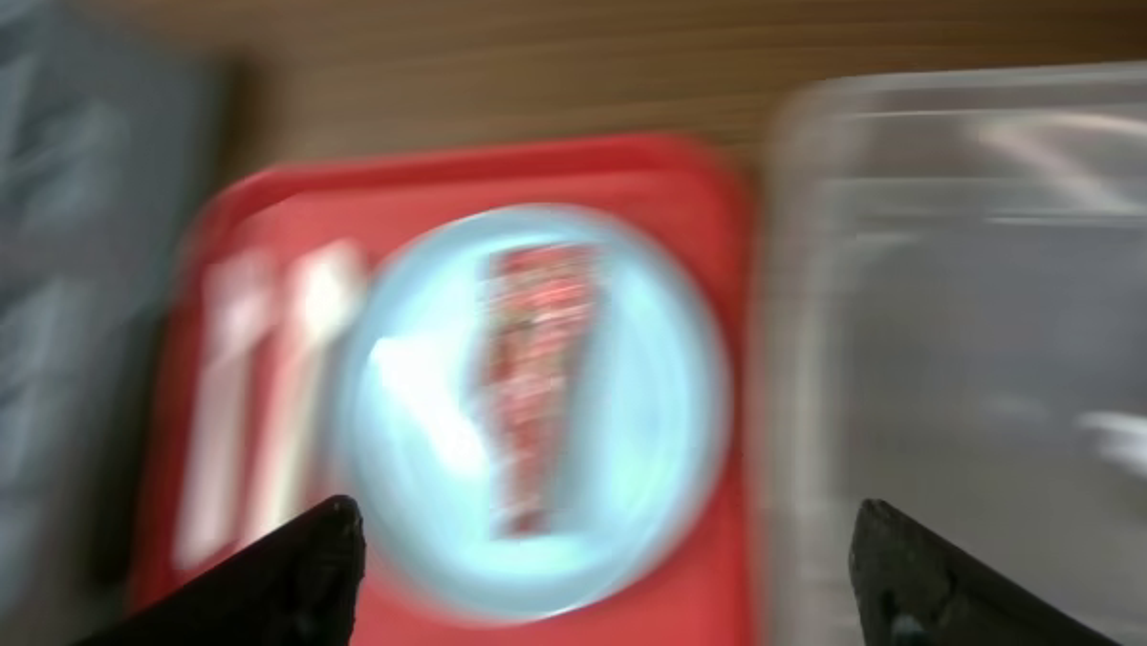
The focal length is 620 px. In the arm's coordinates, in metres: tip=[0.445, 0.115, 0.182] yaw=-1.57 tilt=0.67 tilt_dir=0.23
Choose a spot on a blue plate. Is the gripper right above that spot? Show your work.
Blue plate: pixel (643, 448)
Where the gripper would land: (683, 472)
Error right in the image: about -0.017 m
Error up in the image: about 0.010 m
Image right, in the arm's axes = (cos(yaw), sin(yaw)) = (cos(-1.57), sin(-1.57)) = (0.001, -1.000)
Image up, in the arm's axes = (-sin(yaw), cos(yaw)) = (1.000, 0.001)
Move = error right * image right + error up * image up = -0.017 * (0.001, -1.000) + 0.010 * (1.000, 0.001) = (0.010, 0.017) m
Target = tip + move = (0.445, 0.115) + (0.010, 0.017) = (0.455, 0.132) m
Length of the move = sqrt(0.010^2 + 0.017^2) = 0.01972 m
Lined up (within 0.02 m)? 0.01972 < 0.02, so yes
